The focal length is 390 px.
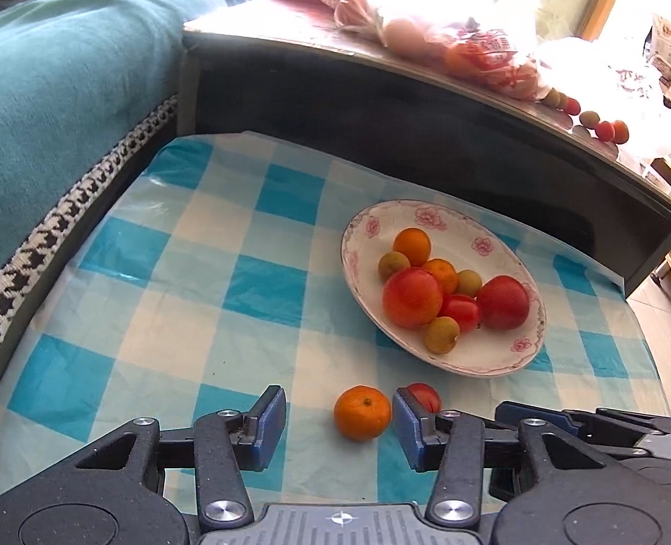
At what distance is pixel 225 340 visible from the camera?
24.4 centimetres

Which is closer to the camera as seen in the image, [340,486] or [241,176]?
[340,486]

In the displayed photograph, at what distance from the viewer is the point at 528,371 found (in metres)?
0.294

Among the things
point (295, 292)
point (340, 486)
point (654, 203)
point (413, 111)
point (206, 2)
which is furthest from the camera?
point (206, 2)

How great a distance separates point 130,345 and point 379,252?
21.1 centimetres

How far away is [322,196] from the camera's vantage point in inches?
14.62

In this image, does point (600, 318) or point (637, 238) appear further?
point (637, 238)

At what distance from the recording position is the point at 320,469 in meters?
0.203

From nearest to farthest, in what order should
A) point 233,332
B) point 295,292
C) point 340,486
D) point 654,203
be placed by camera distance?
point 340,486 < point 233,332 < point 295,292 < point 654,203

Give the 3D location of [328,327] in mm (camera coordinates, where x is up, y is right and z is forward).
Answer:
(-39, -5, 277)

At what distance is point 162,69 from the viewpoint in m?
0.330

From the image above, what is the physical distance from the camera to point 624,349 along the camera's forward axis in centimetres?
33.9

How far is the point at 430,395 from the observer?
23.2cm

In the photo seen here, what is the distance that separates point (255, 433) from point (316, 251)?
0.236m

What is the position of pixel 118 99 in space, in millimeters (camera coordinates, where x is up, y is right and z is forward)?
(148, -179, 264)

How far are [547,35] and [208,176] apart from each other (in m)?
3.029

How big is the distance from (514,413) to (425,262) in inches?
5.92

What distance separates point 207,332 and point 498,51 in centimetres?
33.9

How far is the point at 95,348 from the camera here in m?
0.205

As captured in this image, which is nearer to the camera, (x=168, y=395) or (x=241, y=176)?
(x=168, y=395)

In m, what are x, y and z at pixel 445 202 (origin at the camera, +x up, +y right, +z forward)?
(0.074, 0.113, 0.388)

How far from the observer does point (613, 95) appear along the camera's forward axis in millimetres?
499

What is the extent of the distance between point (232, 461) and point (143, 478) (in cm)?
2.1
